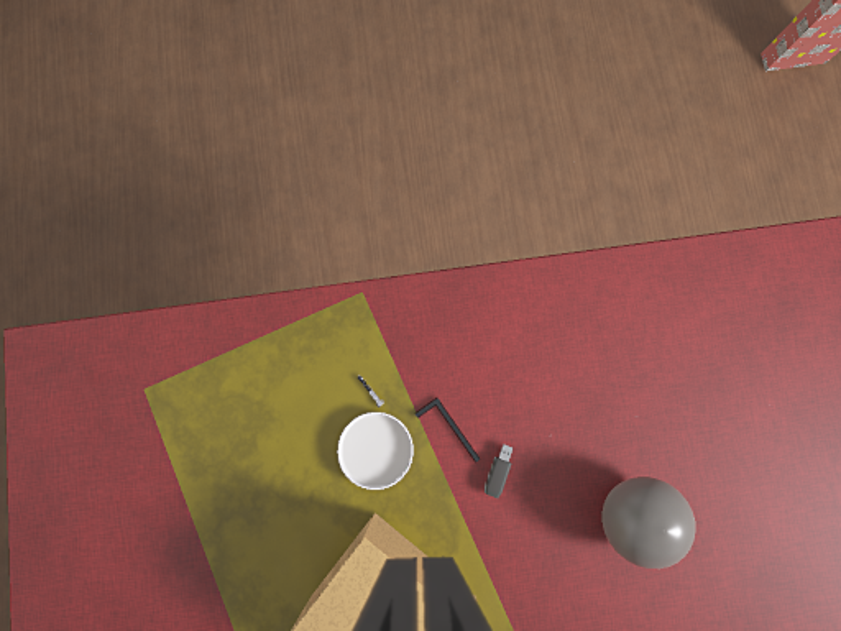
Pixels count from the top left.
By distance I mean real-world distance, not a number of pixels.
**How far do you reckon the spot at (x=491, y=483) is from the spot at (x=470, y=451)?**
0.031 meters

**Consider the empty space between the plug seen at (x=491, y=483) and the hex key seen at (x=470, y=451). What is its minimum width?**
0.011 meters

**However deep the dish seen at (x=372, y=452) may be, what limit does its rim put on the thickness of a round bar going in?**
0.059 meters

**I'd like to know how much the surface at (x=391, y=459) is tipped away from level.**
0°

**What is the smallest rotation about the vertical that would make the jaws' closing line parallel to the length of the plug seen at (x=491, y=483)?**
68°

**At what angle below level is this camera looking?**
81°

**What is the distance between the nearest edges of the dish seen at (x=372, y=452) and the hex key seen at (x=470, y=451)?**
0.013 meters

